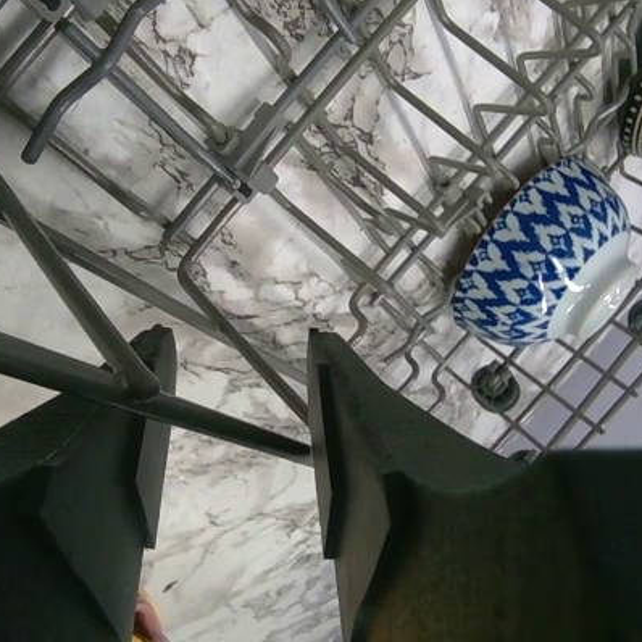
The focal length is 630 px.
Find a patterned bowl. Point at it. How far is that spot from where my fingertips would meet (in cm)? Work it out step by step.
Where the fingertips would meet: pixel (239, 343), depth ~ 14.9 cm
Patterned bowl: pixel (547, 275), depth ~ 31.4 cm
Forward = object depth - fingertip depth = 31.4 - 14.9 = 16.5 cm
Right of the fingertips ~ 14.6 cm
Down from the fingertips ~ -1.3 cm
Straight-line distance = sqrt(forward**2 + right**2 + down**2) = sqrt(16.5**2 + 14.6**2 + (-1.3)**2) = 22.1 cm
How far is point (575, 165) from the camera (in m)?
0.334
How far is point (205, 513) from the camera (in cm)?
34.2
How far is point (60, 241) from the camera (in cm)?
18.1
